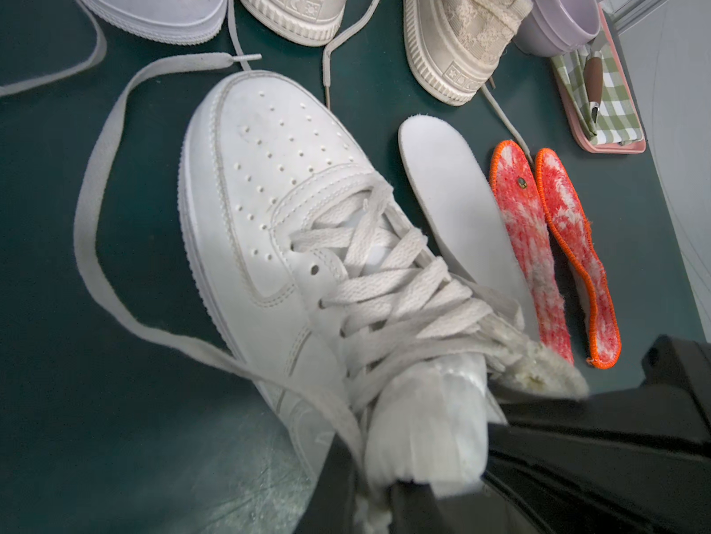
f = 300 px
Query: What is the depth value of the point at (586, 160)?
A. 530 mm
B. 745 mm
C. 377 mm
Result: C.
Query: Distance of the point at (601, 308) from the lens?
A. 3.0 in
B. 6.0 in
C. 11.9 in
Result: C.
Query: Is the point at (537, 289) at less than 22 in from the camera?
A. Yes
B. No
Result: A.
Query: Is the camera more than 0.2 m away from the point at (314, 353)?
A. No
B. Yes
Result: A.
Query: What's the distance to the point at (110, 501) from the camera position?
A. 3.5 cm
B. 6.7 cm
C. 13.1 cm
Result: C.
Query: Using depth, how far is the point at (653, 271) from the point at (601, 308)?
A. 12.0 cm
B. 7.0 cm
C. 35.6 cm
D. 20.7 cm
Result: D.
